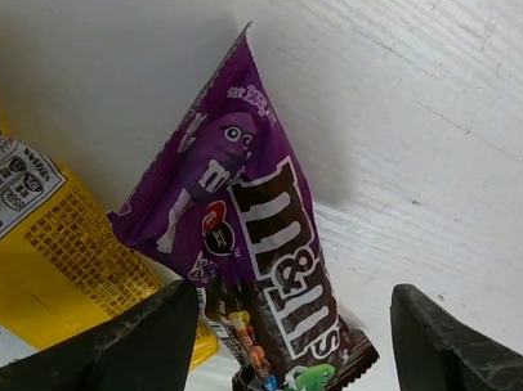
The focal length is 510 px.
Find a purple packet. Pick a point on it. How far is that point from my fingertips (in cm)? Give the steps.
Where the fingertips would meet: pixel (291, 294), depth ≈ 14.9 cm
Purple packet: pixel (220, 210), depth ≈ 12.9 cm
Forward = object depth − fingertip depth = 12.9 − 14.9 = -2.0 cm
Right of the fingertips ≈ -1.7 cm
Down from the fingertips ≈ -2.4 cm
Total distance = √(forward² + right² + down²) = √((-2.0)² + (-1.7)² + (-2.4)²) = 3.6 cm
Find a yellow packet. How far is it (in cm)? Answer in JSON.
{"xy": [5, 227], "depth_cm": 12.4}
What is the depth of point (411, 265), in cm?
19.0
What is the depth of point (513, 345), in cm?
22.7
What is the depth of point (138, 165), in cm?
14.8
